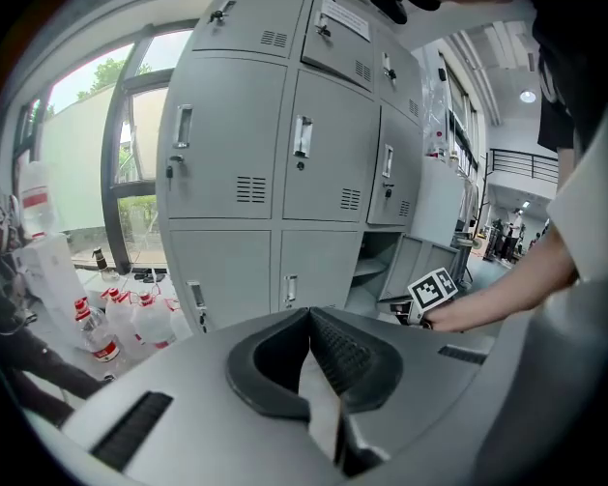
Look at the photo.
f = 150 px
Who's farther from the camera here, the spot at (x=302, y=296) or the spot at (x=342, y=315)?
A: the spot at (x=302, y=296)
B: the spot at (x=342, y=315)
A
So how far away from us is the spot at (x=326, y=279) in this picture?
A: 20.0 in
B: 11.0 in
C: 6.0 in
A
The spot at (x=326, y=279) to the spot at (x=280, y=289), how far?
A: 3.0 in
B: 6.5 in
B
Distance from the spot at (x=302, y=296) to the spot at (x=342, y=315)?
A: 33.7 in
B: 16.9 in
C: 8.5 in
B
